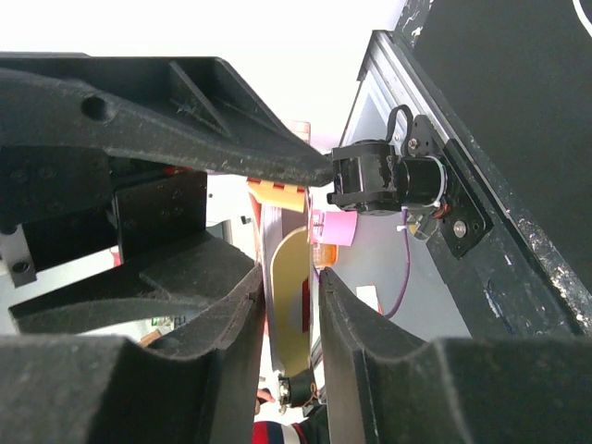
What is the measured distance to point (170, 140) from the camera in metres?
0.121

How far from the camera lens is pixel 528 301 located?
348mm

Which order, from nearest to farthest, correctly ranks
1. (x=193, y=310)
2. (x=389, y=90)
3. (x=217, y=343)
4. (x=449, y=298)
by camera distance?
(x=217, y=343) < (x=193, y=310) < (x=449, y=298) < (x=389, y=90)

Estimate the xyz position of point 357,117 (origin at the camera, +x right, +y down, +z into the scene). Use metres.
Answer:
(0.121, -0.215, 0.717)

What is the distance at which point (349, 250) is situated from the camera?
0.787 meters

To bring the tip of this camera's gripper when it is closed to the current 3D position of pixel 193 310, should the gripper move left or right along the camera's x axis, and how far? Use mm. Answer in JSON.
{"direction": "left", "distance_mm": 45}

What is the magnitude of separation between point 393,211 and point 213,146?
1.096 feet

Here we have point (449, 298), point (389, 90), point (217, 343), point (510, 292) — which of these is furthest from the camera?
point (389, 90)

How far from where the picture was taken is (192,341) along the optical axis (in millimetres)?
73

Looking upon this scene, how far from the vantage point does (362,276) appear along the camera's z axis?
2.381 ft

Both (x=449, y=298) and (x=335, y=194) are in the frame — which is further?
(x=449, y=298)

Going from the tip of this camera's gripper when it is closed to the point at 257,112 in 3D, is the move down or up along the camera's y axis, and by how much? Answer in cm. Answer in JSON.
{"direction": "up", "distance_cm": 6.7}

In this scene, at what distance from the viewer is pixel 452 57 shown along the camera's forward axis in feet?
1.428

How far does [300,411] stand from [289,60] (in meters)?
0.982

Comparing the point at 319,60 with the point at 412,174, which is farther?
the point at 319,60

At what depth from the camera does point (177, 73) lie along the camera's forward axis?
14.3 cm

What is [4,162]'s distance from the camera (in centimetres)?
12.6

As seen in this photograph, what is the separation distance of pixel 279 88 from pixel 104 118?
0.601m

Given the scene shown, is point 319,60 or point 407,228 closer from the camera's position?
point 407,228

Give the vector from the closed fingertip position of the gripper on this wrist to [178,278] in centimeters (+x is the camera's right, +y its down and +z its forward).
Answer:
(-5.4, 0.5, 2.2)

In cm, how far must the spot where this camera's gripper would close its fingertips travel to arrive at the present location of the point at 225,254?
5.5

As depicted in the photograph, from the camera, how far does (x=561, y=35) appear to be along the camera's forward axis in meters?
0.302

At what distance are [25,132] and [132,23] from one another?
0.527m

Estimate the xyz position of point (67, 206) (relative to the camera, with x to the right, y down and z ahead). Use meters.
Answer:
(-0.095, -0.008, 0.149)

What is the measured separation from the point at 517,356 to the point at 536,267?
0.369 meters

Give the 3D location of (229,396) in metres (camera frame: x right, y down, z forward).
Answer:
(-0.012, 0.032, 0.067)

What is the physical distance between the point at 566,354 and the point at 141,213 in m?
0.176
